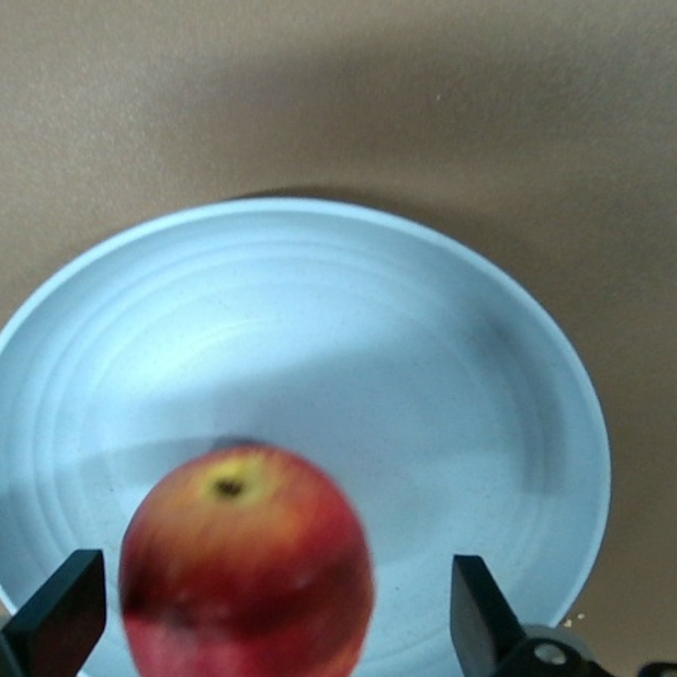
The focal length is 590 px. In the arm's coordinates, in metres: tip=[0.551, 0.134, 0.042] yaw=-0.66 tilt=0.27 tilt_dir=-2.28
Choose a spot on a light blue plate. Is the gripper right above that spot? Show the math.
Light blue plate: pixel (281, 348)
Where the gripper would land: (279, 589)
Gap right in the picture ~ 0.000 m
Gap up in the picture ~ 0.057 m
Picture right, in the arm's axes = (cos(yaw), sin(yaw)) = (cos(-0.66), sin(-0.66)) = (0.790, -0.613)
Picture up, in the arm's axes = (-sin(yaw), cos(yaw)) = (0.613, 0.790)
Move = gap right * picture right + gap up * picture up = 0.000 * (0.790, -0.613) + 0.057 * (0.613, 0.790) = (0.035, 0.045) m
New position = tip + move = (0.551, 0.134) + (0.035, 0.045) = (0.586, 0.179) m
Length of the move = sqrt(0.035**2 + 0.045**2) = 0.057 m
Lined up (within 0.02 m)? 0.057 >= 0.02, so no
